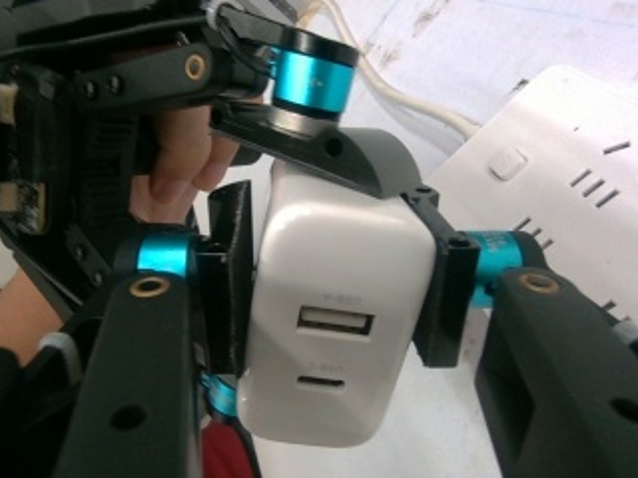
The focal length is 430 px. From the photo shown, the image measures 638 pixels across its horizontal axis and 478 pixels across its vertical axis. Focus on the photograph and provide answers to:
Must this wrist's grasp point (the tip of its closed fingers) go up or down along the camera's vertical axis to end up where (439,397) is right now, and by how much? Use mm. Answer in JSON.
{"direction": "down", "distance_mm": 65}

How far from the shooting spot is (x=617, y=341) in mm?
64

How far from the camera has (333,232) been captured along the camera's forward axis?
0.079 m

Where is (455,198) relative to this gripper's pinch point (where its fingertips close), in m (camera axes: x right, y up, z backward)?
(0.061, 0.025, -0.086)

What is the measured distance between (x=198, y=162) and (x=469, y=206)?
11.5 cm

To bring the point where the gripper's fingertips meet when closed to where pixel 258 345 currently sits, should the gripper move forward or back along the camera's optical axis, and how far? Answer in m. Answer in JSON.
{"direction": "back", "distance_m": 0.026}

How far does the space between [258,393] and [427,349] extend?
37 mm

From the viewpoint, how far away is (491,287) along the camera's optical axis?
0.090 meters

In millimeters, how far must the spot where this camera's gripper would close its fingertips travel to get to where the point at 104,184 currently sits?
72

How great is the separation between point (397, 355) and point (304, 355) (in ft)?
0.062

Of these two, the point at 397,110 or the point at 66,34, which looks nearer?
the point at 66,34

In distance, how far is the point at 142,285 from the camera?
0.073 metres

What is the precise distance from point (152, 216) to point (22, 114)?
0.063 metres

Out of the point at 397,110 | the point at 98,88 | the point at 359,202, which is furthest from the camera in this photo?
the point at 397,110

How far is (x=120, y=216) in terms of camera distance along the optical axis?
5.36 inches

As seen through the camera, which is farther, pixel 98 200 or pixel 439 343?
pixel 98 200

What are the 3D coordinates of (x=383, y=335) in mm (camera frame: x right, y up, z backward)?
(13, -19, -87)

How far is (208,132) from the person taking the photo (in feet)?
0.509

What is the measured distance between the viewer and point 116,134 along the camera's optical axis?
127 millimetres

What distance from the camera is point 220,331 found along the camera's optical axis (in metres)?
0.087

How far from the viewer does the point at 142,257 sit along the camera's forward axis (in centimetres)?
8.2

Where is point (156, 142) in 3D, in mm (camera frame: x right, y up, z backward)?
(-58, 35, -151)

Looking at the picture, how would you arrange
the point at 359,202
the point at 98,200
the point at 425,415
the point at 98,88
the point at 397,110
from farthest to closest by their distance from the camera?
the point at 397,110 > the point at 425,415 > the point at 98,200 > the point at 98,88 > the point at 359,202

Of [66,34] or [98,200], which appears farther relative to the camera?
[98,200]

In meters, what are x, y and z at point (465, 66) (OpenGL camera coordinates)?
(0.089, 0.105, -0.271)

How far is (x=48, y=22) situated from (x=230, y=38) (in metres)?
0.053

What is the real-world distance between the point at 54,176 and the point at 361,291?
93mm
